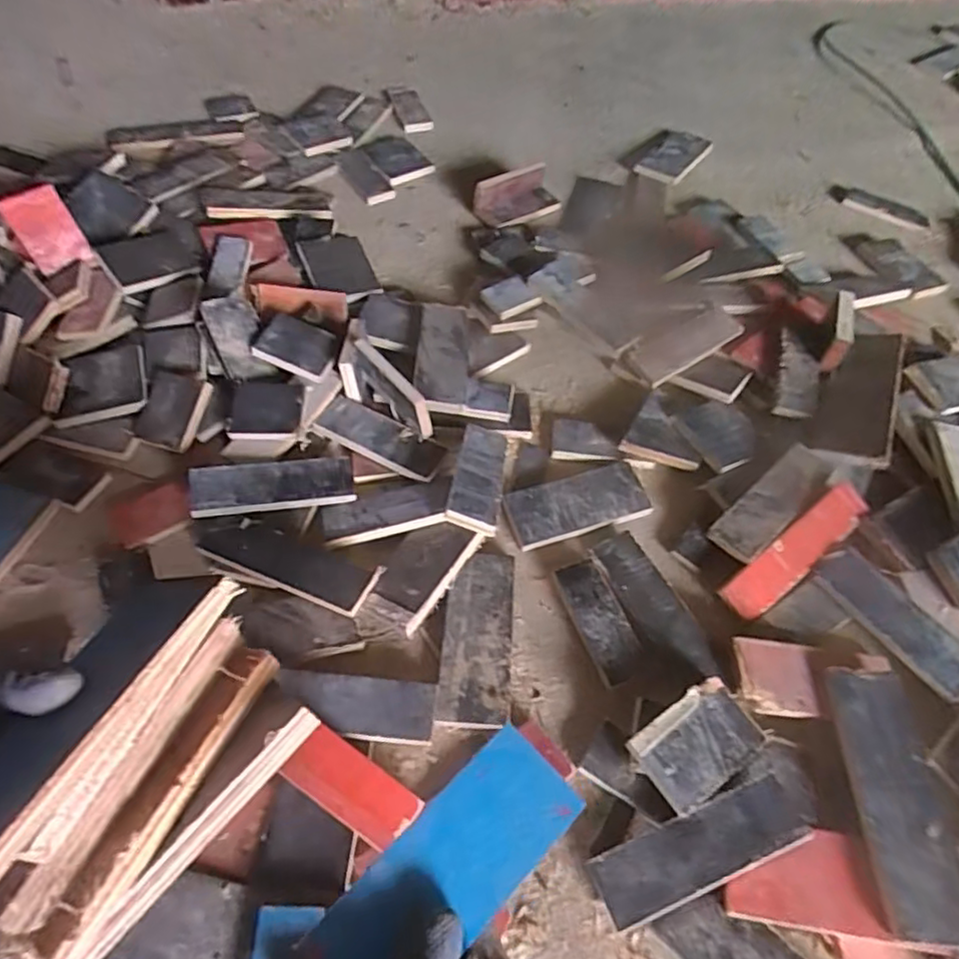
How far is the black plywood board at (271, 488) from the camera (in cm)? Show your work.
Opposite edges: (187, 494), (353, 477)
Physical span ≈ 16.4 cm
Apparent span = √((353 − 187)² + (494 − 477)²) = 167 px
Focal length ≈ 630 px
Distance from the camera = focal length × physical span ÷ apparent span = 630 × 16.4 ÷ 167 = 61.9 cm
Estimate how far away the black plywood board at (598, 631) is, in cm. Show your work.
Opposite edges: (567, 566), (629, 679)
Physical span ≈ 11.8 cm
Apparent span = √((629 − 567)² + (679 − 566)²) = 129 px
Distance from the camera = focal length × physical span ÷ apparent span = 630 × 11.8 ÷ 129 = 57.6 cm
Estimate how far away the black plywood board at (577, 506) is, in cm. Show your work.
Opposite edges: (509, 526), (643, 486)
Physical span ≈ 14.5 cm
Apparent span = √((643 − 509)² + (526 − 486)²) = 140 px
Distance from the camera = focal length × physical span ÷ apparent span = 630 × 14.5 ÷ 140 = 65.2 cm
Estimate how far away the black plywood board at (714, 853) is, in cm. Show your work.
Opposite edges: (602, 900), (798, 801)
Physical span ≈ 16.1 cm
Apparent span = √((798 − 602)² + (900 − 801)²) = 220 px
Distance from the camera = focal length × physical span ÷ apparent span = 630 × 16.1 ÷ 220 = 46.1 cm
